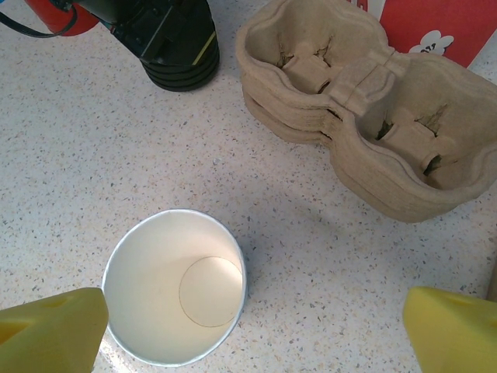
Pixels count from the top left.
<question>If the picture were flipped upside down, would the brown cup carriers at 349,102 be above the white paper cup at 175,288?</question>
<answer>No.</answer>
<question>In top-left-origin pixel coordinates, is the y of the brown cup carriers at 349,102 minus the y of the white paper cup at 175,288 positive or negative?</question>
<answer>Negative.</answer>
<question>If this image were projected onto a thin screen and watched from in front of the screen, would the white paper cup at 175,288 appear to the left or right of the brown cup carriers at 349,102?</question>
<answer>Left.</answer>
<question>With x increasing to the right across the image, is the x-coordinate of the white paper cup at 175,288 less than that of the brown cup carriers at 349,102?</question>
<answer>Yes.</answer>
